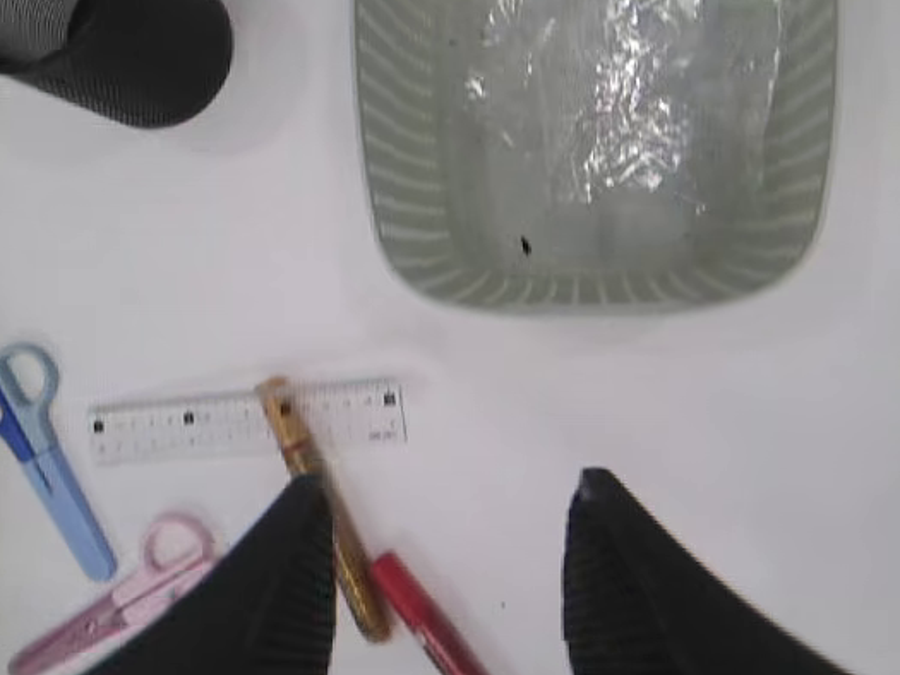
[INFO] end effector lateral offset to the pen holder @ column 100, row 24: 11.6 centimetres to the left.
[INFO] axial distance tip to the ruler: 21.7 centimetres.
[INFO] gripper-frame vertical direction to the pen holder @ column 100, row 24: Up.
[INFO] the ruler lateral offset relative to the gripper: 4.0 centimetres to the left.
